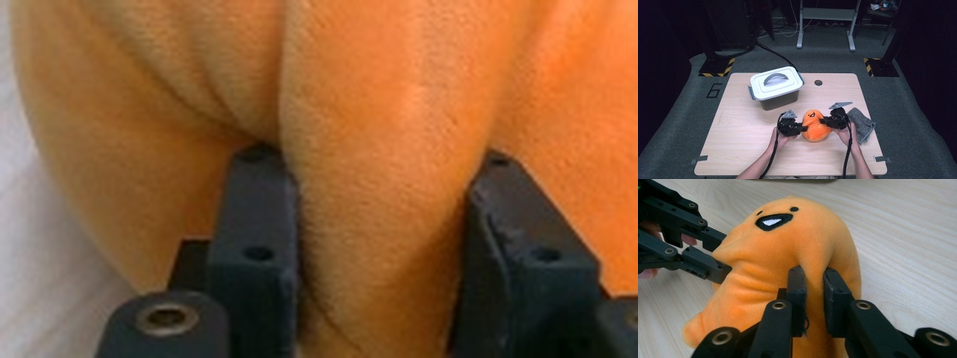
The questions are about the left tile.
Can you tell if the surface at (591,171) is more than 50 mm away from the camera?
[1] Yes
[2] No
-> [1] Yes
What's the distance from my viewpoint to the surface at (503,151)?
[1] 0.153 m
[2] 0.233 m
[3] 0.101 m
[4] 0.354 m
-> [3] 0.101 m
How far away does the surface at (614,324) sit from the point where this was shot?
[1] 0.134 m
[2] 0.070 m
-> [2] 0.070 m
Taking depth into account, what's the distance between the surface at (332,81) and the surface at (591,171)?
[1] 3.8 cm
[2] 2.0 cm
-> [1] 3.8 cm
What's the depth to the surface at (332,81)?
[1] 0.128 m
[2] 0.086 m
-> [2] 0.086 m
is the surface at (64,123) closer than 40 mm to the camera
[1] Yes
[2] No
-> [2] No
